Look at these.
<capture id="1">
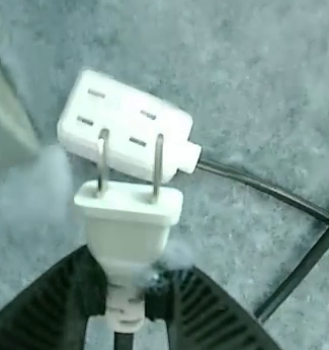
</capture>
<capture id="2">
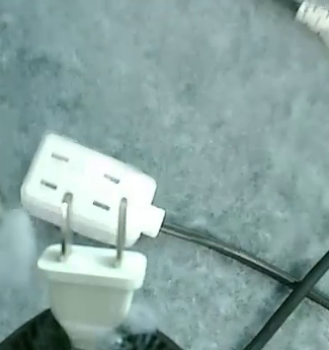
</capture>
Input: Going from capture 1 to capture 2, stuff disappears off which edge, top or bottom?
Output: bottom
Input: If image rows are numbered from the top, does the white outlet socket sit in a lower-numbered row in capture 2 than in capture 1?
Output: no
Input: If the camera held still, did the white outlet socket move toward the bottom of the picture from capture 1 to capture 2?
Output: yes
